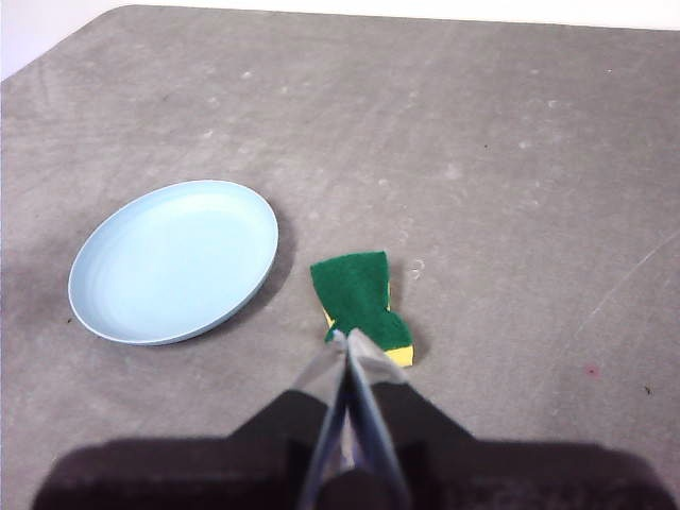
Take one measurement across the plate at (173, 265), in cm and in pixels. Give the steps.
Physical size ≈ 20.1 cm
Opposite edges: (75, 313), (273, 214)
Size in the image = √((273 - 75)² + (313 - 214)²) = 221 px
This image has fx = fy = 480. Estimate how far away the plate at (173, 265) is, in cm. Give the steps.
Depth = focal length × physical size / size in the image = 480 × 20.1 / 221 = 43.7 cm
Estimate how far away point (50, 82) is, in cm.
77.1
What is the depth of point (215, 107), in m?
0.66
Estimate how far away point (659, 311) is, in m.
0.38
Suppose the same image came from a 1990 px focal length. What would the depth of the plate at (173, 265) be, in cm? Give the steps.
Depth = focal length × physical size / size in the image = 1990 × 20.1 / 221 = 181.0 cm
